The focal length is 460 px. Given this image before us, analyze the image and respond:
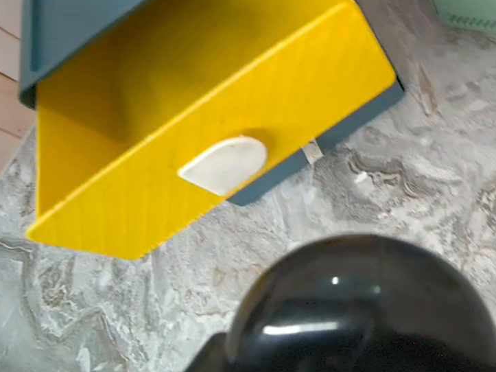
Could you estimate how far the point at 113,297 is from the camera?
0.52 metres

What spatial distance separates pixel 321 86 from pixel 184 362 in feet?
1.00

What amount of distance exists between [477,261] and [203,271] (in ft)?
0.82

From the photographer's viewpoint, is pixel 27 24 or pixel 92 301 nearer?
pixel 27 24

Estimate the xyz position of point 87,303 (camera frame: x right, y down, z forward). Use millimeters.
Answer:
(-146, 101, 538)

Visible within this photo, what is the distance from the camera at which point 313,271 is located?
80 millimetres

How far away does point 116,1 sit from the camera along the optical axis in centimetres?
27.3

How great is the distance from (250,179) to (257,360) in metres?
0.17

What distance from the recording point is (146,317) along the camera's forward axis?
489mm

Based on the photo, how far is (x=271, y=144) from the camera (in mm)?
244

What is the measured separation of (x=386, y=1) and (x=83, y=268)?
0.41 meters

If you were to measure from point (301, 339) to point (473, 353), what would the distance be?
1.10 inches

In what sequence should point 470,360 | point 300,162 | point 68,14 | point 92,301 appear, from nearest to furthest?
point 470,360 < point 68,14 < point 300,162 < point 92,301

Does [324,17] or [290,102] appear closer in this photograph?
[324,17]

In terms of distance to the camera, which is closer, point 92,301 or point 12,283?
point 92,301

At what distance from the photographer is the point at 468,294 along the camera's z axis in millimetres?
76

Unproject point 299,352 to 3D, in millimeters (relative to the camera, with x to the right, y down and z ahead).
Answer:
(9, 24, 79)

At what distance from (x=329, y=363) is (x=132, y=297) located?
1.478ft

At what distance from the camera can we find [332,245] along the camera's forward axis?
0.08m

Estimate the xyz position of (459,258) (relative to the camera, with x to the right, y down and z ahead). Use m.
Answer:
(0.158, 0.052, 0.333)

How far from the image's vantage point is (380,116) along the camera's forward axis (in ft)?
1.32

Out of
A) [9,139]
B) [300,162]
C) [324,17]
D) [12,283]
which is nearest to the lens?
[324,17]

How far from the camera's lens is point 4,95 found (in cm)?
73.6
